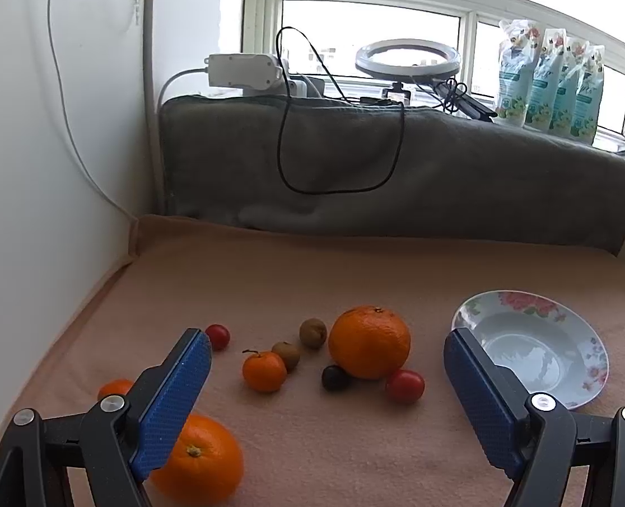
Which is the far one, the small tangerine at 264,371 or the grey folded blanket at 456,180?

grey folded blanket

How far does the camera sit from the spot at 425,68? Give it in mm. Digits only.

601

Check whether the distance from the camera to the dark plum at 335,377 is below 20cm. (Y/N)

N.

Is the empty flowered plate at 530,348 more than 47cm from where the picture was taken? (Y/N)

N.

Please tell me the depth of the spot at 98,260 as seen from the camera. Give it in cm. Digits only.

37.1

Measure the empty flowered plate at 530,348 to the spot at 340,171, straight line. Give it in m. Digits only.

0.320

